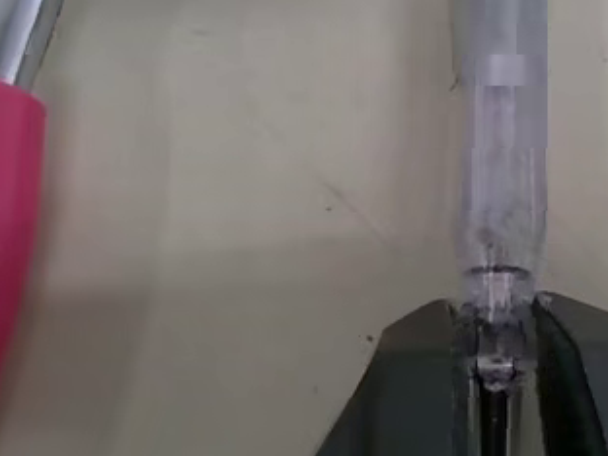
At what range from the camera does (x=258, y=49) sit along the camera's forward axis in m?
0.118

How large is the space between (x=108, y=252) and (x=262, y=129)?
0.027 m

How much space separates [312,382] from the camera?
101 mm

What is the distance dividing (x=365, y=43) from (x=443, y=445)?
7.1 centimetres

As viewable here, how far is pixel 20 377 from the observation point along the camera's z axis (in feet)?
0.340

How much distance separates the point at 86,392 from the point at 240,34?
56 mm

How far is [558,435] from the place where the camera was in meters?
0.075

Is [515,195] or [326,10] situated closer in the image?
[515,195]

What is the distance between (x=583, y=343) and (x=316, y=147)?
5.2 cm

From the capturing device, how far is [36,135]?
10.9 centimetres

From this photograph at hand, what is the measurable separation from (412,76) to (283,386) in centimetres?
4.9

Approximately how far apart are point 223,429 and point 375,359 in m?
0.031

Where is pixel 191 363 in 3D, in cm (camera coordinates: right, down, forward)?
(-1.4, 1.8, 10.3)

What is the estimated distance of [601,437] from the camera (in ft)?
0.205

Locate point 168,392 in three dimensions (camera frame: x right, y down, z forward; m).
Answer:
(-0.017, 0.021, 0.101)

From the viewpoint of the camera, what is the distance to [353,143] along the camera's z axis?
11.2 cm

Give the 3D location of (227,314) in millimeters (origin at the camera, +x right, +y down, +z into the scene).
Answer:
(-10, 12, 105)

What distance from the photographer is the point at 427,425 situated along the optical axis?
0.066m

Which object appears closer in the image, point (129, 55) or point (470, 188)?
point (470, 188)

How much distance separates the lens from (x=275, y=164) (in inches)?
4.39
